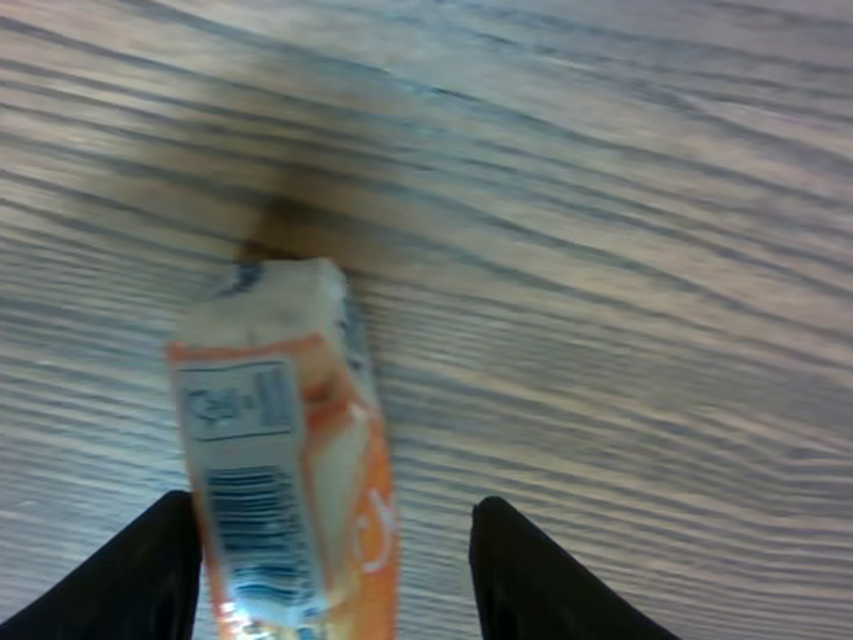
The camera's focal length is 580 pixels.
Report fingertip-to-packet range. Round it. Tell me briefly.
About 0.03m from the packet.
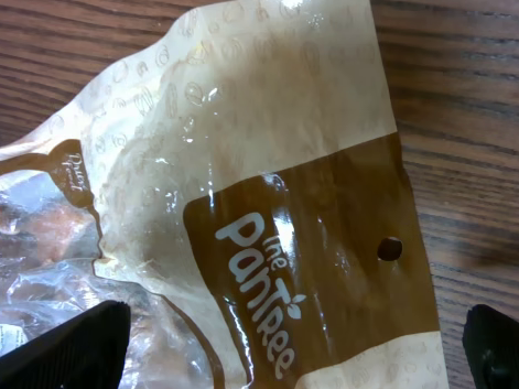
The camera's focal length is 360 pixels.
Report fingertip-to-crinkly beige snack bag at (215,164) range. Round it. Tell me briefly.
About 0.05m from the crinkly beige snack bag.
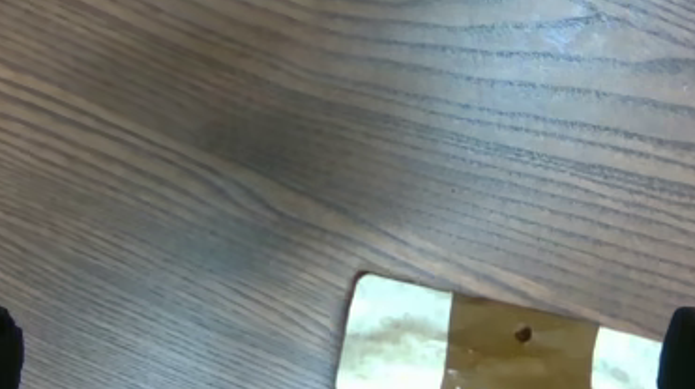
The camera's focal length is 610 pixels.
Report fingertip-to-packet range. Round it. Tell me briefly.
About 0.22m from the packet.
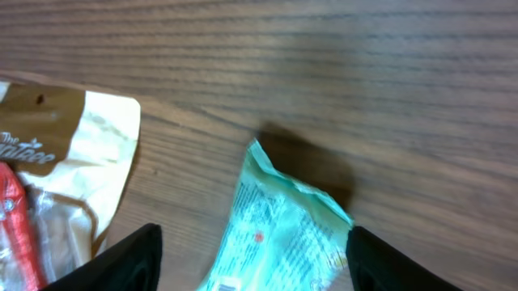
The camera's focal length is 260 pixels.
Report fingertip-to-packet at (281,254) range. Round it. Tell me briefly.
About 0.06m from the packet at (281,254).
